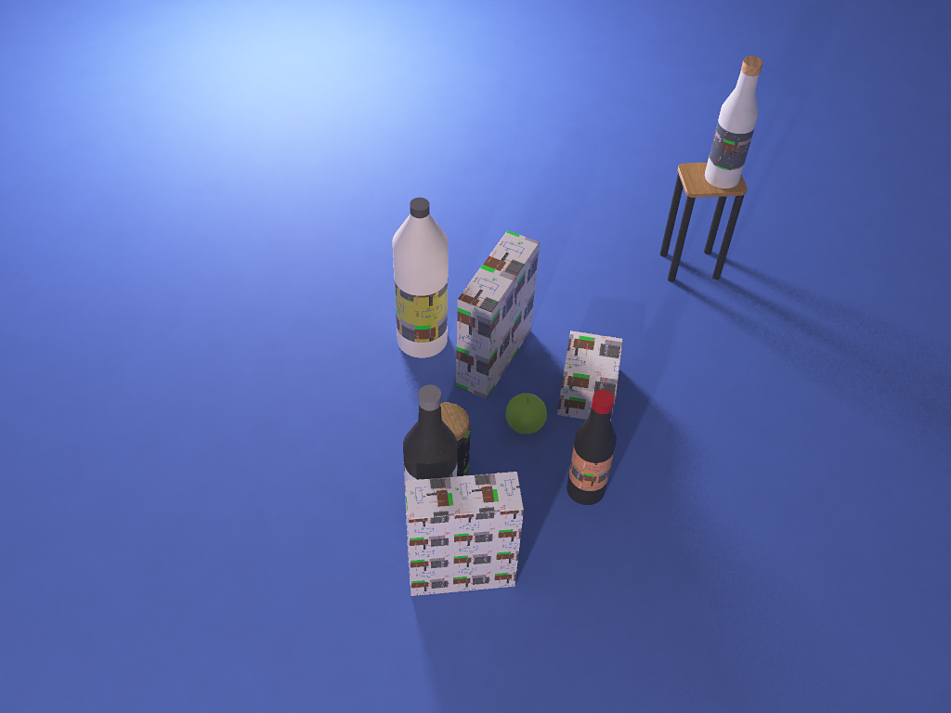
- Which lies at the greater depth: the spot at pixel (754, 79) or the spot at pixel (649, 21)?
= spot at pixel (649, 21)
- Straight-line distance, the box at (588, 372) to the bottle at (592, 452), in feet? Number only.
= 0.7
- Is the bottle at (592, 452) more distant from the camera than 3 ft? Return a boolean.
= true
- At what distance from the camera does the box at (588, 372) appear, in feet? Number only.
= 5.5
